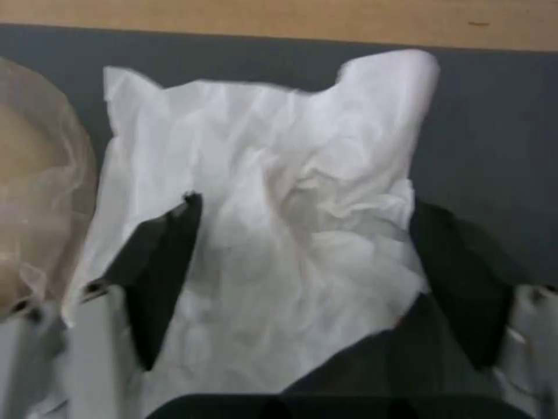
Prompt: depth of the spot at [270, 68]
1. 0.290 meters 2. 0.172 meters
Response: 2

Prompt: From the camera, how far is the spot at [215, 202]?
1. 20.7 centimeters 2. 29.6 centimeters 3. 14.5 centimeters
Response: 3

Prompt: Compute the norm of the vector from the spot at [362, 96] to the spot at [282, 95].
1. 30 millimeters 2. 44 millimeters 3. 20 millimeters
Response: 2

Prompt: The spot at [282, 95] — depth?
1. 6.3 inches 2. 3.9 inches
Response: 1

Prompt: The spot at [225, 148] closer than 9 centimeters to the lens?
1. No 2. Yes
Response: 1

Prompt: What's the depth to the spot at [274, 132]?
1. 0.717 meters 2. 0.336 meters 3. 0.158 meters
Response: 3

